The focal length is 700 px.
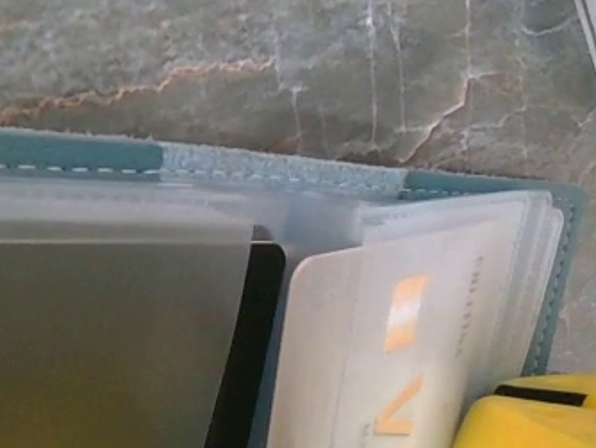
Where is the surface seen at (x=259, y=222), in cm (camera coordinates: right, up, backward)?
(-0.5, 0.0, -8.3)

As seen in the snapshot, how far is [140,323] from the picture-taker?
7.5cm

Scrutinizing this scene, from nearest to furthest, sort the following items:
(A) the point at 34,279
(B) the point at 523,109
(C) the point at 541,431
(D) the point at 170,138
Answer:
(A) the point at 34,279, (D) the point at 170,138, (C) the point at 541,431, (B) the point at 523,109

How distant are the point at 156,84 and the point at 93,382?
0.116ft

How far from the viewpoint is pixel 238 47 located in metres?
0.089

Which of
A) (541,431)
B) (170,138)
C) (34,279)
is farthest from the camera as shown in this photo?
(541,431)

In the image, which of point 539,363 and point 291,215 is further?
point 539,363

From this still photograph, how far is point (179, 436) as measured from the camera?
8.2cm

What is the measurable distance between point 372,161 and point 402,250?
0.057ft

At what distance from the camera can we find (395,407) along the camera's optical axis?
109mm

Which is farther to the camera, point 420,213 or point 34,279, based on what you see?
point 420,213

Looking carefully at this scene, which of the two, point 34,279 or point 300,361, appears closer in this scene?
point 34,279

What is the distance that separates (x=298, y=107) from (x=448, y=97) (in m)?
0.032

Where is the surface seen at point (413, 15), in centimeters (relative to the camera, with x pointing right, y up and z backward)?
(1.7, 3.1, -10.9)

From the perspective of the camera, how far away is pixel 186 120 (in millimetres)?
87

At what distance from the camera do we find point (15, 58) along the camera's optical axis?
0.072m

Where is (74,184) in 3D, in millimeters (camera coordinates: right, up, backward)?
(-23, 4, -70)

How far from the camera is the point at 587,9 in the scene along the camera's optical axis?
0.137 meters

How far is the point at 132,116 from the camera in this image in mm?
82

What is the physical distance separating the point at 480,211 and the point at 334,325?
0.038m

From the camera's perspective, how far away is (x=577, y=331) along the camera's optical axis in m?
0.172

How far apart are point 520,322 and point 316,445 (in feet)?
0.192

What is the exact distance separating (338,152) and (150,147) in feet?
0.106
